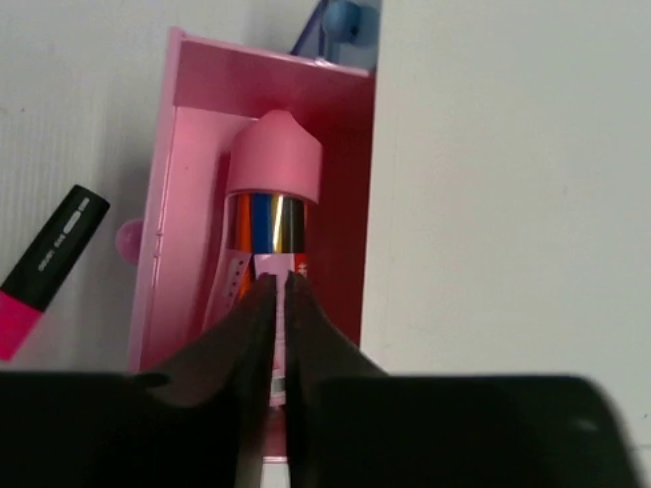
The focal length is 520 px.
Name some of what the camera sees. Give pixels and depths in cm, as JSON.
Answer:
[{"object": "shiny striped wrapper", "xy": [272, 160], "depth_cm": 21.4}]

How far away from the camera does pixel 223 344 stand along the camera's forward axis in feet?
0.305

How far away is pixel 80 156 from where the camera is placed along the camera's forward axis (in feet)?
1.017

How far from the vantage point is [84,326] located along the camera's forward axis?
30.4 centimetres

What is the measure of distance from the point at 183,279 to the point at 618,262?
0.623 feet

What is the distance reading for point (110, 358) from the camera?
0.308 m

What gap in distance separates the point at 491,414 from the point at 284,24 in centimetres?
36.5

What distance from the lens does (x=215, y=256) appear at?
0.245 metres

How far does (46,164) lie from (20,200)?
0.085ft

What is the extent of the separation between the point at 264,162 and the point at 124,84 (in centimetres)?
16.2

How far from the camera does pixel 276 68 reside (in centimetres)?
19.9

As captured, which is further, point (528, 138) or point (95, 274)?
point (95, 274)

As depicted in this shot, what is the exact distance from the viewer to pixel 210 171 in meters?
0.244

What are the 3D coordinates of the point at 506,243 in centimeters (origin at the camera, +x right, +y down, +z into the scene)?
(7.1, 0.0, 20.9)

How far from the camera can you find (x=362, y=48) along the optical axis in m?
0.220

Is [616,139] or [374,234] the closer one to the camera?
[374,234]

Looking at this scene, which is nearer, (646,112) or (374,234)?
(374,234)

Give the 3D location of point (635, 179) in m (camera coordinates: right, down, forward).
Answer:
(0.136, -0.028, 0.232)
